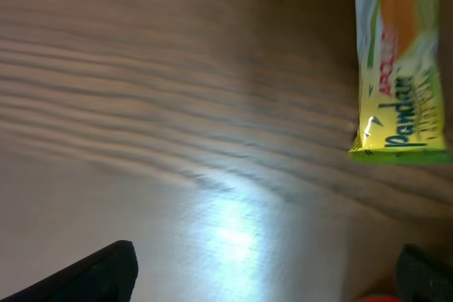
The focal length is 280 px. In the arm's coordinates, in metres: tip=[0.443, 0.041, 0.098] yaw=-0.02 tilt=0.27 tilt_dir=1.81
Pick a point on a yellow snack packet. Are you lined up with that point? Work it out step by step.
Yellow snack packet: at (399, 136)
Where the gripper would land: (272, 178)
Offset right in the picture ≈ 0.071 m
Offset up in the picture ≈ 0.033 m
Picture right, in the arm's axes = (cos(yaw), sin(yaw)) = (cos(-0.02), sin(-0.02)) = (1.000, -0.020)
Picture up, in the arm's axes = (-sin(yaw), cos(yaw)) = (0.020, 1.000)
Move = offset right * picture right + offset up * picture up = 0.071 * (1.000, -0.020) + 0.033 * (0.020, 1.000) = (0.072, 0.032) m
Goal = tip + move = (0.443, 0.041) + (0.072, 0.032) = (0.515, 0.073) m
Length of the move = sqrt(0.072^2 + 0.032^2) = 0.079 m
Lined up (within 0.02 m)? 0.079 >= 0.02, so no
